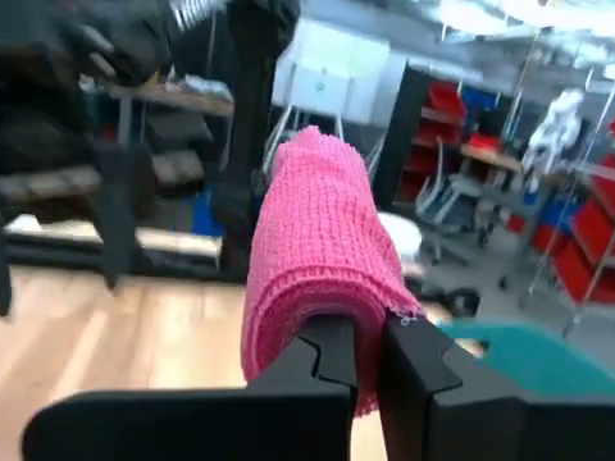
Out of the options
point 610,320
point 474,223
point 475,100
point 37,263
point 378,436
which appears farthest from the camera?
point 475,100

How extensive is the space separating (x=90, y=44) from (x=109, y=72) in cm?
3.0

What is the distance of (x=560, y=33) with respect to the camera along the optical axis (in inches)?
169.69

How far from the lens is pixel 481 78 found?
450.4cm

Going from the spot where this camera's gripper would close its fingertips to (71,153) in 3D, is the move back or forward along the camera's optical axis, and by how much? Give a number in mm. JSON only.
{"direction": "forward", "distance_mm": 120}

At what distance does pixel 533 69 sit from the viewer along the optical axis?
450.9cm

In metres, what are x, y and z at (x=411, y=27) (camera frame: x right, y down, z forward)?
(1.143, -2.219, 4.491)

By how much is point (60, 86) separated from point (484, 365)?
0.238 metres

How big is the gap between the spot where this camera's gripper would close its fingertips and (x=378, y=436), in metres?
0.361

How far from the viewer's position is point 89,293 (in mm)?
537

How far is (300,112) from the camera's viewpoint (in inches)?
182.46

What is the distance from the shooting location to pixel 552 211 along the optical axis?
2.964m

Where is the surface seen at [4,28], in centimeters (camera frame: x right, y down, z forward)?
(-13.6, -9.1, 19.0)

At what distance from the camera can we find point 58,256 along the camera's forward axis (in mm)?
576

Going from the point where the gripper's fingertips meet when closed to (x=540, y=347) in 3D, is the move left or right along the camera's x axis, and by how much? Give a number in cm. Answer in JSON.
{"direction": "right", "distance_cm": 23.6}

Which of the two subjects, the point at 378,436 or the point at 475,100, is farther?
the point at 475,100

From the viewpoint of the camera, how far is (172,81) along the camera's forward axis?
235.0 cm

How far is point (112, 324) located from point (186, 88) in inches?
79.27

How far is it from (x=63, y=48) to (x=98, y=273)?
1.476 feet

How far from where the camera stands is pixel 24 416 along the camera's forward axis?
0.350 meters

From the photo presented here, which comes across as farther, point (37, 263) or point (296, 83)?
point (296, 83)

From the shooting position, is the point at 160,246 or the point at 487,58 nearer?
the point at 160,246

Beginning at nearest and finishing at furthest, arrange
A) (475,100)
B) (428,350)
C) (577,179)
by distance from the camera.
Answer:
(428,350) → (577,179) → (475,100)

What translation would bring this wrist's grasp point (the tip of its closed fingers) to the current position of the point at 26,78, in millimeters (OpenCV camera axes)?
(-152, -93, 98)

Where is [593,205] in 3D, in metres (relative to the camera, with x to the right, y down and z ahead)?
(1.877, -0.163, 2.641)

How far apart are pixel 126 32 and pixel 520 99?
4.918 metres

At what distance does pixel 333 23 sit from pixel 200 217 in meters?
3.236
